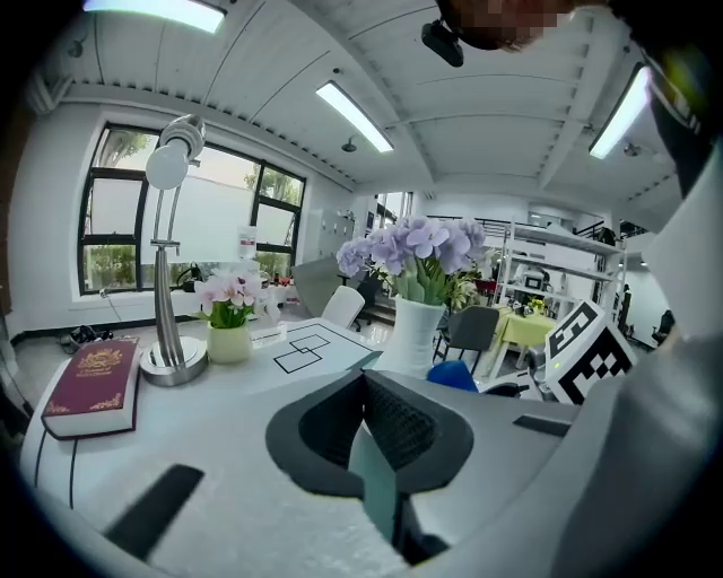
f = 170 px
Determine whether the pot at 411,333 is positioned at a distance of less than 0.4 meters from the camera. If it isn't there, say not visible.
yes

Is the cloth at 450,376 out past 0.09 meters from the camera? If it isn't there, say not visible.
yes

